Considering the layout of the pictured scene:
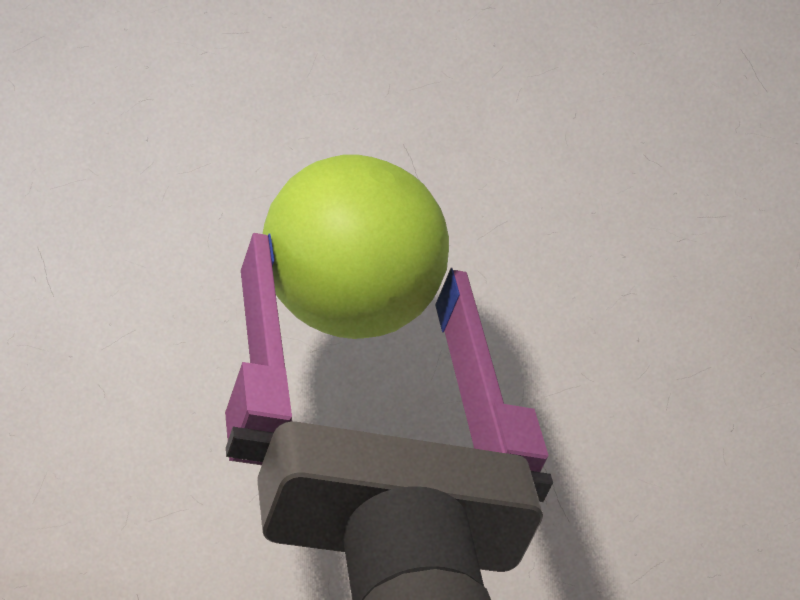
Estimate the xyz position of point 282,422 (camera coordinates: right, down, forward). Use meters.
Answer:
(-0.042, 0.044, 0.599)

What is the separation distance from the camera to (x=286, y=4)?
0.937 metres

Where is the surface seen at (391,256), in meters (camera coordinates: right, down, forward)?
(-0.003, -0.018, 0.679)

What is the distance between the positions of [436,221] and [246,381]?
0.435ft

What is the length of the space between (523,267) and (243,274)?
0.202 m

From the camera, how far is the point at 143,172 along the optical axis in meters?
0.877

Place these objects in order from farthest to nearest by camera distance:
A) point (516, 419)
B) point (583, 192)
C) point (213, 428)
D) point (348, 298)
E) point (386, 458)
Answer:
point (583, 192)
point (213, 428)
point (348, 298)
point (516, 419)
point (386, 458)

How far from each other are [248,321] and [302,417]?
0.145m

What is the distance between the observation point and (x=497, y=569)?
0.612 meters

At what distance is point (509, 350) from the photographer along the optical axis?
0.824m

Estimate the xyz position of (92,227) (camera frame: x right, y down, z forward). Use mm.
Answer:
(-159, -37, 859)

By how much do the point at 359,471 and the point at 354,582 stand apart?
0.040 metres

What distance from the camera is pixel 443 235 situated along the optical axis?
27.65 inches

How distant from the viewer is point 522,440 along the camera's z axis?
0.631 metres

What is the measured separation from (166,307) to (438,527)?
0.312m

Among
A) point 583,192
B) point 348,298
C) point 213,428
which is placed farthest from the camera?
point 583,192

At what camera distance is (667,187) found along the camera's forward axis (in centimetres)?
87.5

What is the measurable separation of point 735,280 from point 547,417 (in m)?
0.127

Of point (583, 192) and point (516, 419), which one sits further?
point (583, 192)

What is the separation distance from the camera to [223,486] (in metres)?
0.785

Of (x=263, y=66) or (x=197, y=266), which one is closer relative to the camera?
(x=197, y=266)

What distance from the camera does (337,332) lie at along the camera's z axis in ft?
2.301
